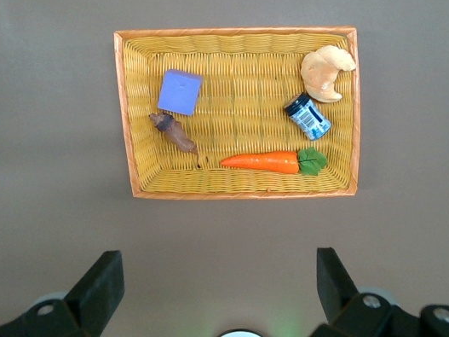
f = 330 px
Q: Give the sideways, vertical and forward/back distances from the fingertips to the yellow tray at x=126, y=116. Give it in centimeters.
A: 17.8 to the left, 4.4 up, 38.9 forward
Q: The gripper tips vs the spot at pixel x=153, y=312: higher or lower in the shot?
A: higher
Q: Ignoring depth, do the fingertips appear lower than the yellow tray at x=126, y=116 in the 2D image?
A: yes
